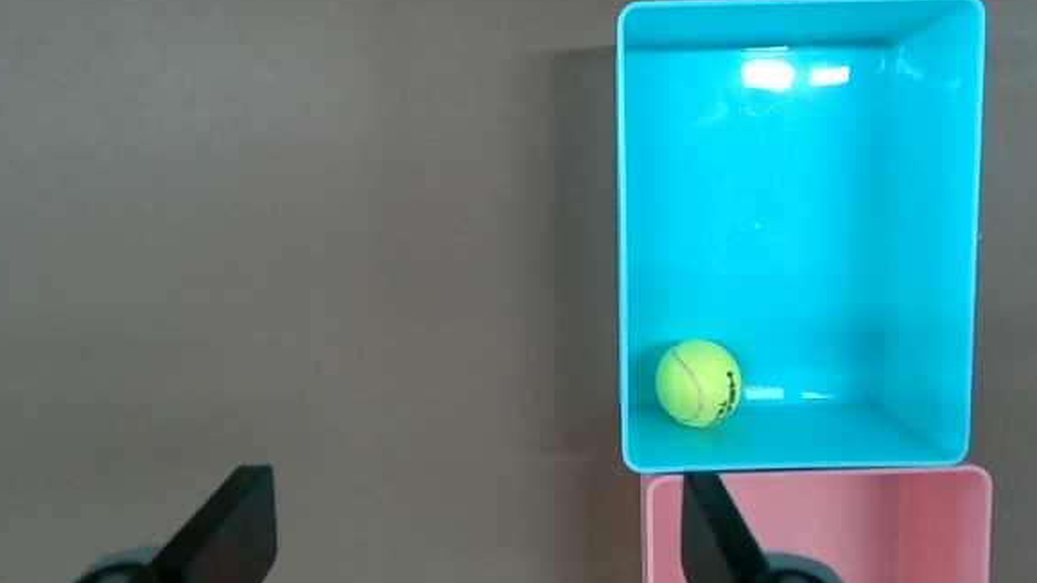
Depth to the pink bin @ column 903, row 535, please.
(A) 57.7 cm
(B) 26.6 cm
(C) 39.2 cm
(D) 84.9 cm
(A) 57.7 cm
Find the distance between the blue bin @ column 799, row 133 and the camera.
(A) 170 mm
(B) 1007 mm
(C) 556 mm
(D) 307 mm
(C) 556 mm
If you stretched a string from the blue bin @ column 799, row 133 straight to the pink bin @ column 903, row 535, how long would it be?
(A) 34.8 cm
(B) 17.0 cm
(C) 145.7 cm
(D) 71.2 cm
(A) 34.8 cm
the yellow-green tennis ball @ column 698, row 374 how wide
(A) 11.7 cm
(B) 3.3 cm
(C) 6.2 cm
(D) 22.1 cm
(C) 6.2 cm
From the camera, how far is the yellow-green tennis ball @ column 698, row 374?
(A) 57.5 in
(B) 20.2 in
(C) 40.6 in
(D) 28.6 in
(B) 20.2 in
